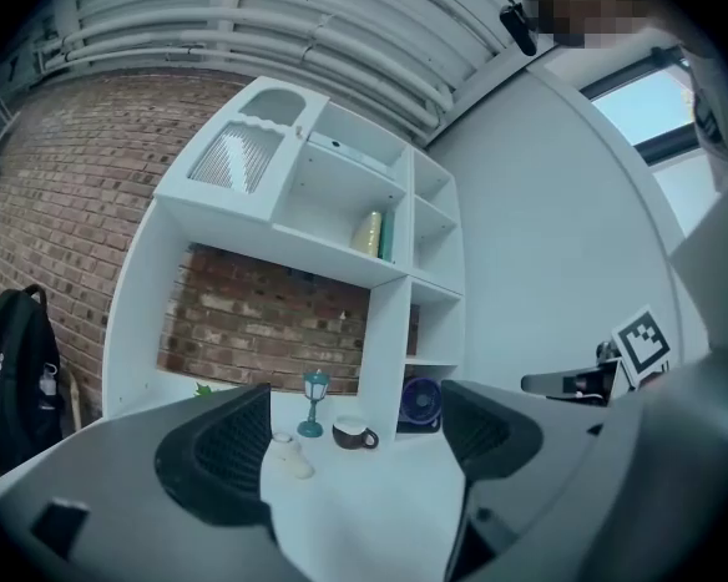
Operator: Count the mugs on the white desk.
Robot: Just one
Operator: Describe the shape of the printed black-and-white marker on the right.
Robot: It is a flat square.
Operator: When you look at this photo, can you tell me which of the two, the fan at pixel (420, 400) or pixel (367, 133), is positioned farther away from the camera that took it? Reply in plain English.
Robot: My answer is pixel (367, 133).
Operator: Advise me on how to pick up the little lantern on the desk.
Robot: Grip it gently around its slim stem and keep it upright as you lift.
